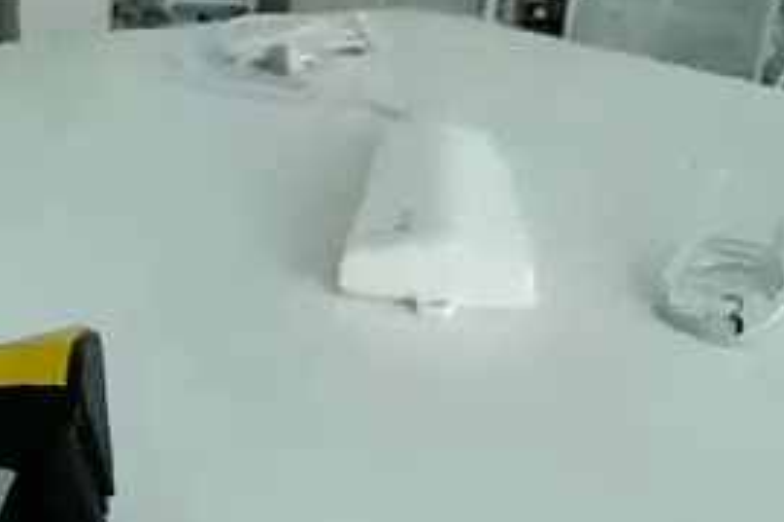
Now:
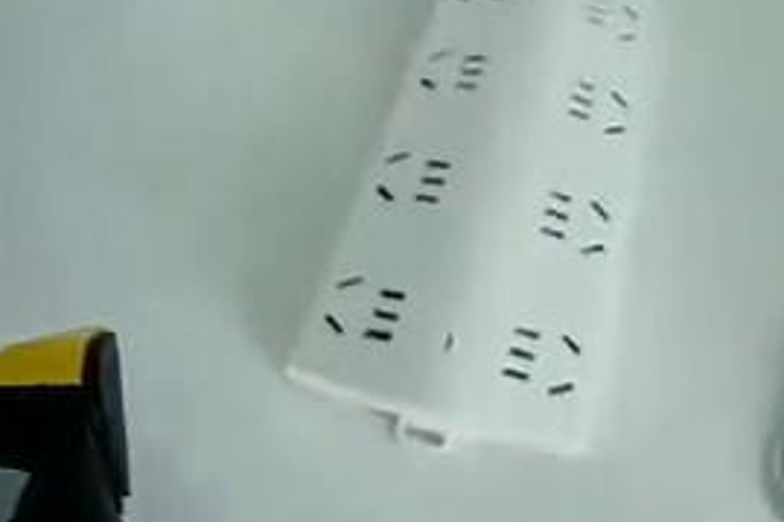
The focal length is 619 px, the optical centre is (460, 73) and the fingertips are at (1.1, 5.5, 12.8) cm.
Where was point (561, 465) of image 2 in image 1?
[521, 315]
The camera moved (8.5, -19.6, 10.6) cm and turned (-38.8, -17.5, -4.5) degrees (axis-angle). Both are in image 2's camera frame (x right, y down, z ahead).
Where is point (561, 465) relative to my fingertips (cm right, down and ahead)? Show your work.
In image 1: (521, 315)
Lens distortion: noticeable, but triangulation still works here
With the camera's turn undone = (521, 315) rotated by (38.8, 17.5, 4.5) degrees = (724, -110)
Shift in y = -110 - 465 = -575 px
Pixels from centre = -110 - 73 = -183 px
Depth = (focal length * move down - pixels from centre * move ahead) / shift = (619 * (-19.6) - (-183) * 10.6) / (-575) = (-12132.4 - (-1939.8)) / (-575) = -10192.6 / (-575) = 17.7 cm
Right of the camera ~ 3.4 cm
Down from the camera ~ 13.3 cm
Offset = (right, down, depth) - fingertips = (3.4, 13.3, 17.7) - (1.1, 5.5, 12.8) = (2.3, 7.8, 4.9) cm
Between the fingers? no
